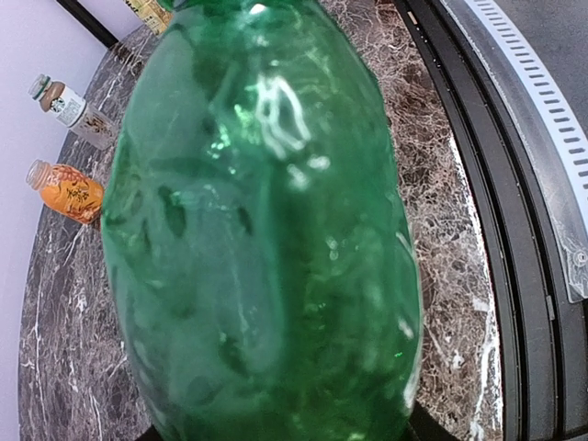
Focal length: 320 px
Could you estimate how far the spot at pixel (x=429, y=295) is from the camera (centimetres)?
20.3
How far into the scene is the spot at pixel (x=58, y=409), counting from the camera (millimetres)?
313
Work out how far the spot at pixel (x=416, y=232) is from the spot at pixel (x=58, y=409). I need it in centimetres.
50.6
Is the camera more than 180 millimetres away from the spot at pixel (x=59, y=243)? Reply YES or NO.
YES
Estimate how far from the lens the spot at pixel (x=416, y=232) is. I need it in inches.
8.8
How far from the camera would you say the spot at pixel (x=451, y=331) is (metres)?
0.188
